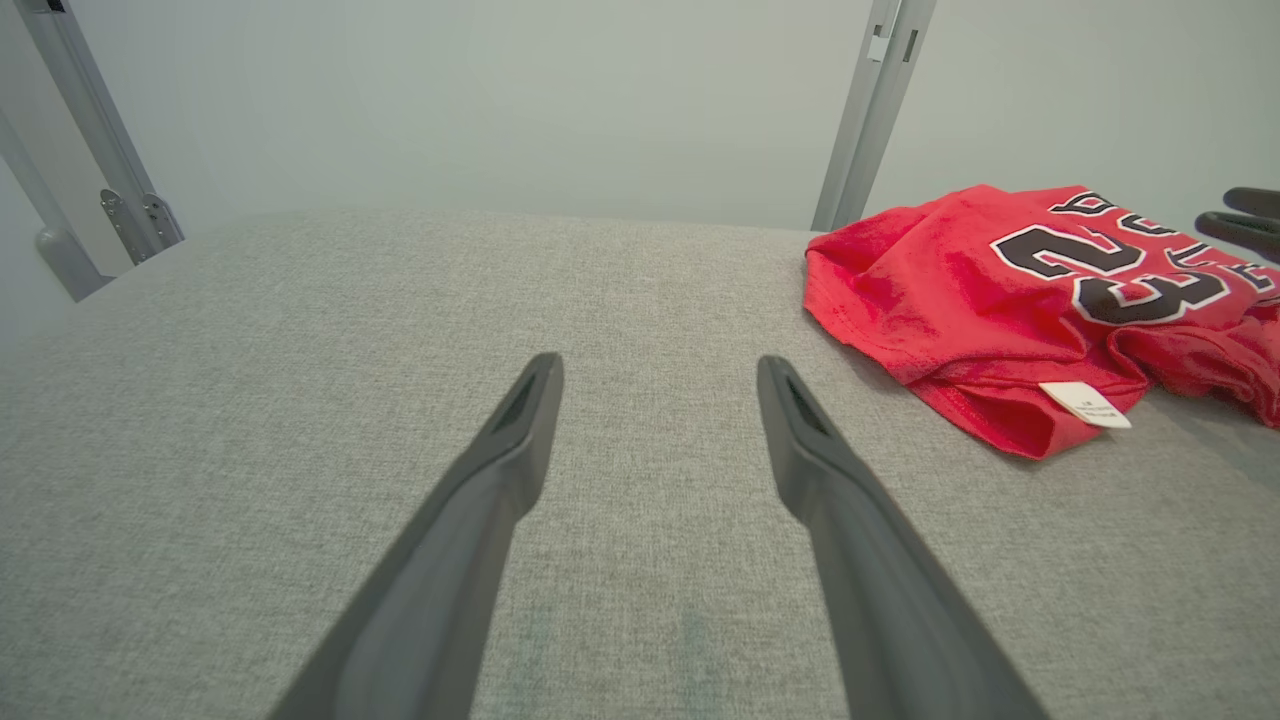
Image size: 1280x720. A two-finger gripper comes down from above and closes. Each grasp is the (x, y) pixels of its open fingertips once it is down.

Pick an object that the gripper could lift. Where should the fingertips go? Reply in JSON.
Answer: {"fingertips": [[1000, 422], [1076, 409]]}

